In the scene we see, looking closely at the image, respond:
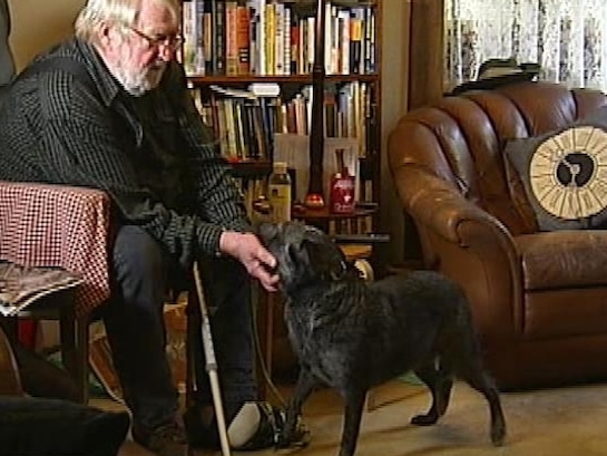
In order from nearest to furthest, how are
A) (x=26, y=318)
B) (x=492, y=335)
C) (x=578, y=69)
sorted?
(x=26, y=318), (x=492, y=335), (x=578, y=69)

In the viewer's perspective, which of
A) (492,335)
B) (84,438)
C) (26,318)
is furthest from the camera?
(492,335)

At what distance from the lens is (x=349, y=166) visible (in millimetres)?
4049

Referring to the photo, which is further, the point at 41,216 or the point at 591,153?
the point at 591,153

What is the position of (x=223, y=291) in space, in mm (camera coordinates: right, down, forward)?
(-195, 155, 3116)

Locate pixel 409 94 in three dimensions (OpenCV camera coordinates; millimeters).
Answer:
(387, -489, 4688)

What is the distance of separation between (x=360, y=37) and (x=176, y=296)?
4.71ft

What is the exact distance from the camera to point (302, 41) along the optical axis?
4160mm

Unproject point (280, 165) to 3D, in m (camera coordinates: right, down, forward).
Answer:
(-0.07, -0.19, 3.89)

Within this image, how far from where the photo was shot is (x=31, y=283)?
8.78ft

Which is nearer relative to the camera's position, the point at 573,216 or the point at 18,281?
the point at 18,281

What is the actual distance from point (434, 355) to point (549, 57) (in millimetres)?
1961

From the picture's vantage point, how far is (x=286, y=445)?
321cm

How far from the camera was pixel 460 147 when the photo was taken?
13.6 feet

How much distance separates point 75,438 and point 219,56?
2920 millimetres

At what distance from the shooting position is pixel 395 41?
4671mm

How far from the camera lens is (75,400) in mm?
2182

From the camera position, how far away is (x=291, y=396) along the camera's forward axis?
12.0 feet

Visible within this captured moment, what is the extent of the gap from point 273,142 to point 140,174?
1125 mm

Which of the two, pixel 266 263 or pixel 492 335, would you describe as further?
pixel 492 335

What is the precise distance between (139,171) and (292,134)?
3.81 feet

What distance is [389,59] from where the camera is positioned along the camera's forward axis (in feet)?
15.3

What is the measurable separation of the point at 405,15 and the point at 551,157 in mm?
909
